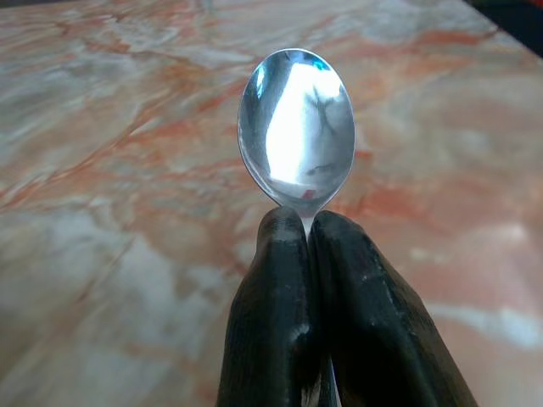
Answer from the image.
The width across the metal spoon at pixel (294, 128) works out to 5 centimetres.
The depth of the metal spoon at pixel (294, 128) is 12 centimetres.
